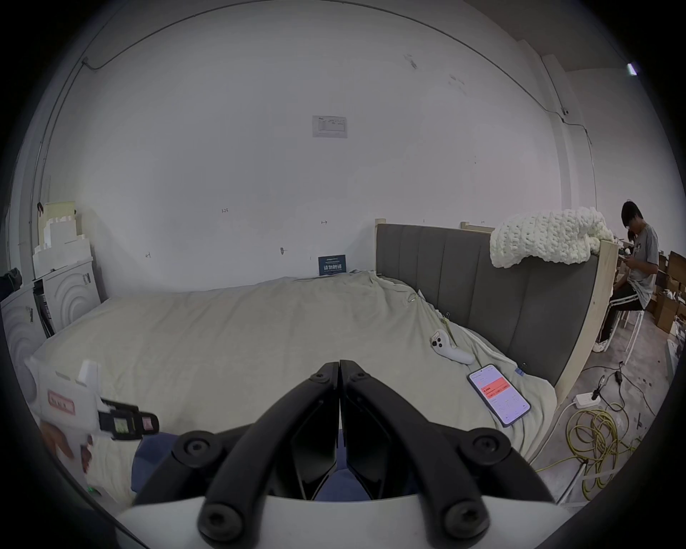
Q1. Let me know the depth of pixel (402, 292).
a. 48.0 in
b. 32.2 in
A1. b

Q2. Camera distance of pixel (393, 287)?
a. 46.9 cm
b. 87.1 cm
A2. b

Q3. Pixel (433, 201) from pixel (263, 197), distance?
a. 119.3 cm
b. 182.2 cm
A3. a

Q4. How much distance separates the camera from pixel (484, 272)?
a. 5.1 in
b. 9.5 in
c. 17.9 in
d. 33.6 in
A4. c

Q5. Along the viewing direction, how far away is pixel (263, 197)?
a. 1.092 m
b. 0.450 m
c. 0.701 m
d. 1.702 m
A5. a

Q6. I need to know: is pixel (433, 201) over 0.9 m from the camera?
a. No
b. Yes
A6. b

